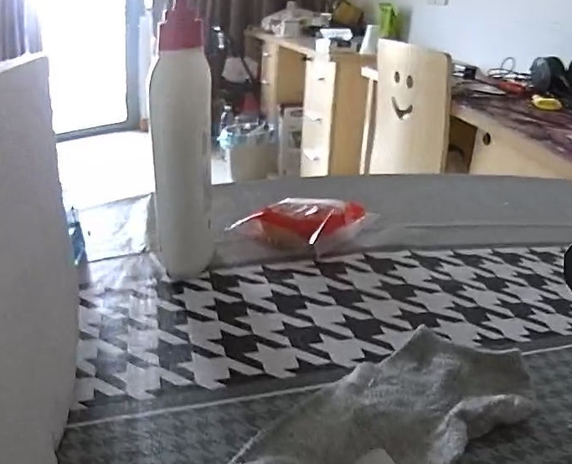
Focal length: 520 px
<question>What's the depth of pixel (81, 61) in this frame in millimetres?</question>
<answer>3494 millimetres.</answer>
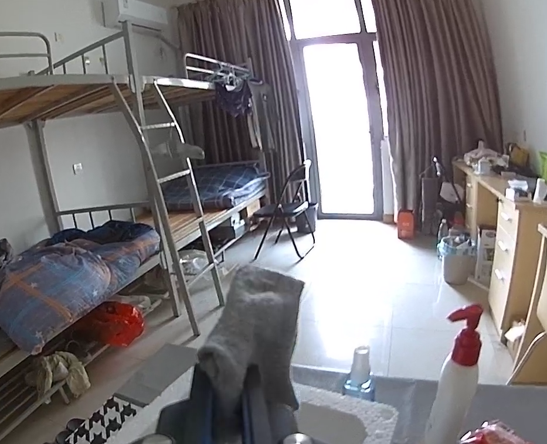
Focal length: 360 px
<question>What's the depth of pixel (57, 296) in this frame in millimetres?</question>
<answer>1140 millimetres.</answer>
